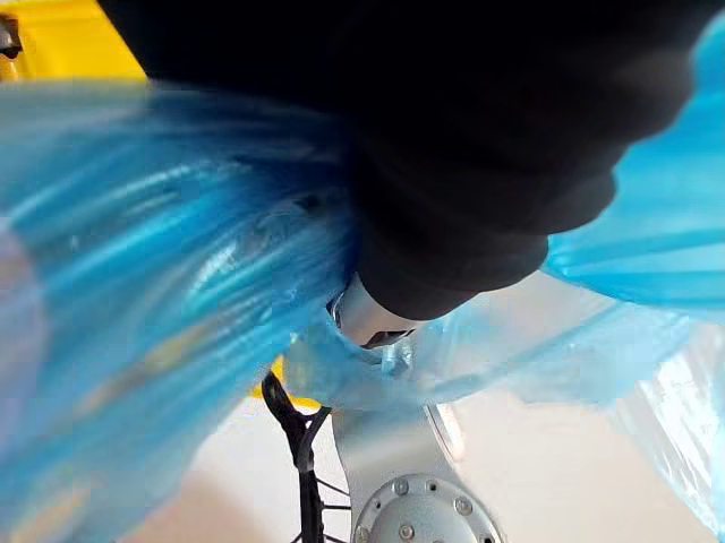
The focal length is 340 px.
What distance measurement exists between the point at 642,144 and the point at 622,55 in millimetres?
174

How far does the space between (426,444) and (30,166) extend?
237mm

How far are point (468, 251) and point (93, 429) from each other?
19.5 centimetres

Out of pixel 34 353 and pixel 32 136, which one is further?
pixel 34 353

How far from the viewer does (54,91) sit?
101mm

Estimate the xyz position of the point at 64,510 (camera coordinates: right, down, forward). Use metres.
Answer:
(-0.188, 0.140, 0.207)

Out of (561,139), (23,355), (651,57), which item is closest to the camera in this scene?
(651,57)

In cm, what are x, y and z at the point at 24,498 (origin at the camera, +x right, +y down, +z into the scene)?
(-16.1, 10.1, 15.6)

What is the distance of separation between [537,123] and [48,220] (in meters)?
0.158

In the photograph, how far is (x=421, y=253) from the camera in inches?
4.45

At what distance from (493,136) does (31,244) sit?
0.507 feet

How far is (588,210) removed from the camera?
0.097m

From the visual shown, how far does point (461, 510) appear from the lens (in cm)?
20.5

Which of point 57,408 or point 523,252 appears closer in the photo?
point 523,252

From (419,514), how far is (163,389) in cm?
16.5

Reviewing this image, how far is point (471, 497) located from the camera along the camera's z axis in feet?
0.676

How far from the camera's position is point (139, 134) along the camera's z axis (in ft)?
0.376

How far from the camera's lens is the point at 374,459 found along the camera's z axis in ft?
0.724

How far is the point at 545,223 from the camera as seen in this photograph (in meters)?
0.109

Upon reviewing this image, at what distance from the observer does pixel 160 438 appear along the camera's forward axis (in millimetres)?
155

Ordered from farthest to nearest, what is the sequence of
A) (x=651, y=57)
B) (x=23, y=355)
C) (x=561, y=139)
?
(x=23, y=355) → (x=561, y=139) → (x=651, y=57)

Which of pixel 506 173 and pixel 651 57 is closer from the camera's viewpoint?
pixel 651 57

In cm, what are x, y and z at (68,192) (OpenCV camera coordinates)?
(-10.5, -3.1, 11.9)
